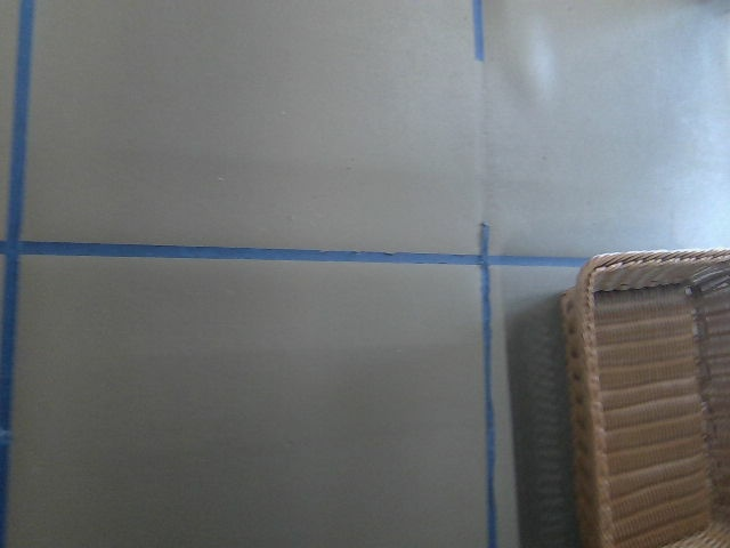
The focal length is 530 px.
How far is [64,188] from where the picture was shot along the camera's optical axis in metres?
0.399

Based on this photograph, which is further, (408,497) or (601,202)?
(601,202)

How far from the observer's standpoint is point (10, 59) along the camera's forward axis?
1.295 ft

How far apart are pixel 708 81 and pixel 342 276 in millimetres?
542

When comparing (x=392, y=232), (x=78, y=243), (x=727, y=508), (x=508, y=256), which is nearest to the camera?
(x=78, y=243)

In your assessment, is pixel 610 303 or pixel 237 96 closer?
pixel 237 96

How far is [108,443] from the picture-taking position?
39.4 centimetres

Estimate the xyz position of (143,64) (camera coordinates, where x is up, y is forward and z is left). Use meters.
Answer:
(0.171, 0.427, 0.179)

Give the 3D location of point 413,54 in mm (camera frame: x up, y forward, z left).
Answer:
(216, 515, -47)

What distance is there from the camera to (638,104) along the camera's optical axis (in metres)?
0.612

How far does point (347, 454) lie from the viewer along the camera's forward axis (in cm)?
45.7

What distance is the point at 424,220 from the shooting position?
502 mm

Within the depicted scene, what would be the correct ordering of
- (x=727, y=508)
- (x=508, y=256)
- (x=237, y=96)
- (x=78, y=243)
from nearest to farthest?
(x=78, y=243) < (x=237, y=96) < (x=508, y=256) < (x=727, y=508)

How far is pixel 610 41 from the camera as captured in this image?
23.83 inches

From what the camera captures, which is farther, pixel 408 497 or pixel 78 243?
pixel 408 497

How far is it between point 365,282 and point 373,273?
11mm

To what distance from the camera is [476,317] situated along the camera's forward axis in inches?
20.06

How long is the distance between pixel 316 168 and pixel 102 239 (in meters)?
0.184

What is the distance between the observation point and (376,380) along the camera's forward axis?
0.471 meters

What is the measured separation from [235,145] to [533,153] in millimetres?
304

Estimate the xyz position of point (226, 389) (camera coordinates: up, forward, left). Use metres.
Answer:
(-0.091, 0.427, 0.112)

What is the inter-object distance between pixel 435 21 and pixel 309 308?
12.33 inches

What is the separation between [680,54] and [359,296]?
513mm
